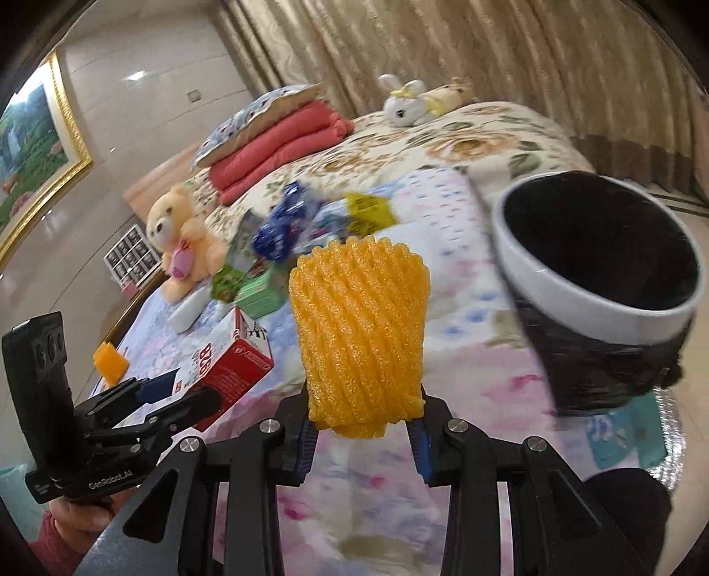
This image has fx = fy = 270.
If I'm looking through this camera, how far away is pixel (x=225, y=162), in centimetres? 87.7
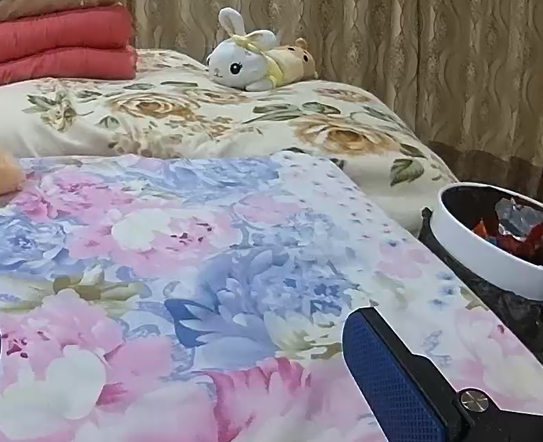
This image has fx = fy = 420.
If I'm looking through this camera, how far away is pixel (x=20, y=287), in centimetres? 26.3
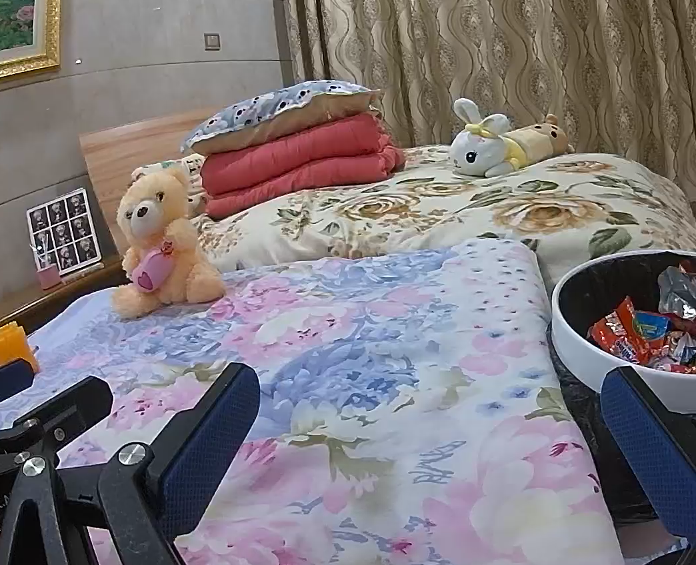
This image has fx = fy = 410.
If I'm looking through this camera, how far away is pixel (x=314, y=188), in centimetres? 108.7
